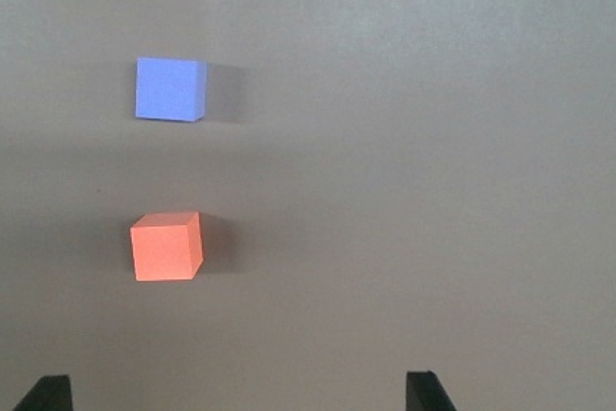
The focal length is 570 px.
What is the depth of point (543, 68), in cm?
59.9
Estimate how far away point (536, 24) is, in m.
0.591
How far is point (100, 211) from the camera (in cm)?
66.6
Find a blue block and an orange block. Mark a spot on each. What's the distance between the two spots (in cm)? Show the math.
Blue block: pixel (171, 85), depth ≈ 57.2 cm
Orange block: pixel (164, 239), depth ≈ 60.4 cm
Offset in the image plane ≈ 15.9 cm
Depth offset = 60.4 - 57.2 = 3.2 cm
Total distance = √(offset in the image plane² + depth offset²) = √(15.9² + 3.2²) = 16.2 cm
